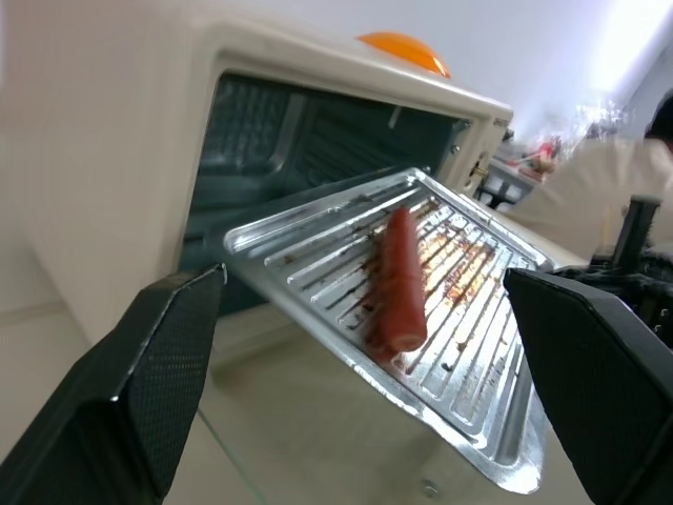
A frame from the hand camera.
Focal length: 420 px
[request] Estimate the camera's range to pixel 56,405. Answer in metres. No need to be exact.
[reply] Maybe 0.06 m.
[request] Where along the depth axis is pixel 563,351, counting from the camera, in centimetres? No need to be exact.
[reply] Close to 8 cm.
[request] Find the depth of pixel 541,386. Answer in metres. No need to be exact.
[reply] It's 0.08 m away.
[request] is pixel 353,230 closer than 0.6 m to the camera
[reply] Yes.
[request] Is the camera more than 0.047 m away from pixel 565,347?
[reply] Yes.
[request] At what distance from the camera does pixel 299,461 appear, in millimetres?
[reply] Estimated at 215 mm.
